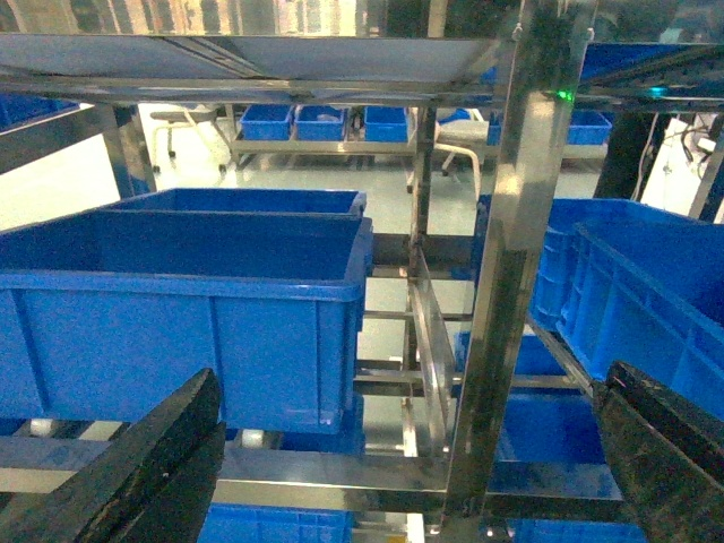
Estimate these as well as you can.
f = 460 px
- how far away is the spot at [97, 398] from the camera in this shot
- 487 millimeters
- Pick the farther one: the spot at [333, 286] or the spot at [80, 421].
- The spot at [80, 421]
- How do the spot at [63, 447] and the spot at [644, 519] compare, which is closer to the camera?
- The spot at [644, 519]
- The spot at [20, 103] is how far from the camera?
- 847 millimeters
